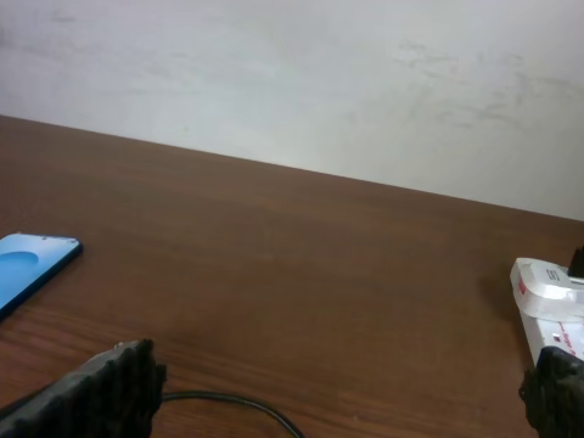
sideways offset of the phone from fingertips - left: 11.7 inches
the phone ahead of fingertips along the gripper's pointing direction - 8.6 inches
